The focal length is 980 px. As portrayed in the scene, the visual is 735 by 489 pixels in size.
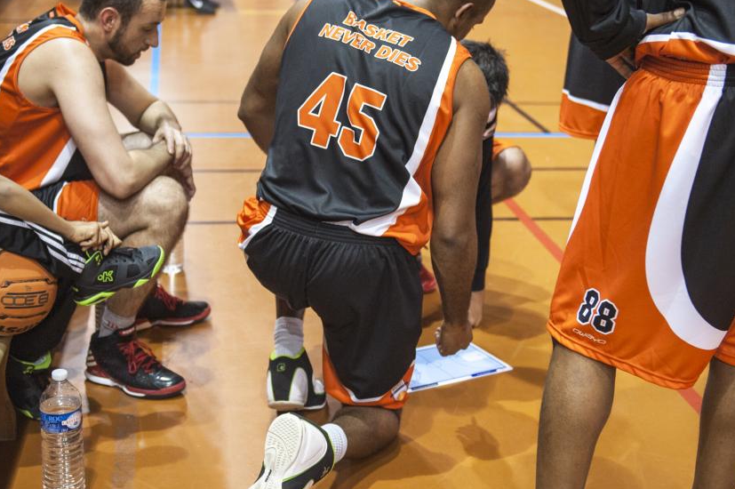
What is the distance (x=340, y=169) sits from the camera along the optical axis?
249 centimetres

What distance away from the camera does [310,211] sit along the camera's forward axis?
2.47m

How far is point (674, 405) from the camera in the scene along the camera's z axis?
3060 millimetres

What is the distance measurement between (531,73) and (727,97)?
210 inches

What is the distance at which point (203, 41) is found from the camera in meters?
7.54

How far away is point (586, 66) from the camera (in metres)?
3.40

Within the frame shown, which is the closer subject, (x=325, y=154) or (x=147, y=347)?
(x=325, y=154)

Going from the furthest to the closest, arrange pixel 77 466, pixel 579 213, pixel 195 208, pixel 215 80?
1. pixel 215 80
2. pixel 195 208
3. pixel 77 466
4. pixel 579 213

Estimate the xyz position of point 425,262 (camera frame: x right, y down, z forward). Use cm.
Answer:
(23, 7, 396)

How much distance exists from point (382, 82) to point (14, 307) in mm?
1103

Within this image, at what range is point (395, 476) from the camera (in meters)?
2.67

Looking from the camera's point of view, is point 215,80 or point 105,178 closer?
point 105,178

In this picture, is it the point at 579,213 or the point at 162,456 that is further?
the point at 162,456

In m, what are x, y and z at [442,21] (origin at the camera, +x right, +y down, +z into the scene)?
(0.20, -0.60, 2.60)

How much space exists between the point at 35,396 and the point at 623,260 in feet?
5.61

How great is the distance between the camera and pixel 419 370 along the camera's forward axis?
317cm

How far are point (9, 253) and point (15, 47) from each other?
2.13 ft

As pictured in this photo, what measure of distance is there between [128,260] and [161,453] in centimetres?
54

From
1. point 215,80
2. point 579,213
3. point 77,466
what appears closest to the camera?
point 579,213

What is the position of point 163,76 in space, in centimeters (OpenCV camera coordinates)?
(-136, -112, 643)

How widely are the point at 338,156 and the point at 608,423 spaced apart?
118 centimetres

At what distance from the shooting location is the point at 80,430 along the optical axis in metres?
2.42

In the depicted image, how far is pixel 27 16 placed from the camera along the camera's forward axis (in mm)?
7927
